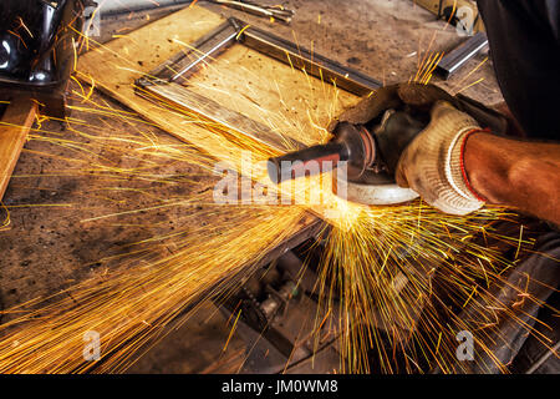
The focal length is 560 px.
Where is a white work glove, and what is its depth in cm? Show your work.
Position in the image: (441, 162)
Edges: (439, 101), (441, 210)
Span in pixels = √((441 - 439)² + (210 - 101)²) = 109 px
Physical span ≈ 13.9 cm
Distance from the camera = focal length · physical span / span in pixels = 560 · 13.9 / 109 = 71.4 cm
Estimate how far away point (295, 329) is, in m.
1.136
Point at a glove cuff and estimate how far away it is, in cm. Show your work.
Position in the image: (458, 166)
Edges: (457, 134), (464, 198)
Span in pixels = √((464 - 457)² + (198 - 134)²) = 64 px
Physical span ≈ 8.1 cm
Distance from the camera = focal length · physical span / span in pixels = 560 · 8.1 / 64 = 70.9 cm
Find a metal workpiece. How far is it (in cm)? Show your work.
Position in the image: (264, 48)
Edges: (142, 77), (381, 85)
Span in pixels = √((381 - 142)² + (85 - 77)²) = 239 px
Physical span ≈ 46.3 cm
Distance from the camera = focal length · physical span / span in pixels = 560 · 46.3 / 239 = 108.5 cm
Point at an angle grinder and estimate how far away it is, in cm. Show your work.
Position in the image: (372, 153)
Edges: (273, 181), (499, 114)
Span in pixels = √((499 - 273)² + (181 - 114)²) = 236 px
Physical span ≈ 32.8 cm
Distance from the camera = focal length · physical span / span in pixels = 560 · 32.8 / 236 = 77.8 cm
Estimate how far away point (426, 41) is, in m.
1.282
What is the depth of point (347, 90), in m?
1.073
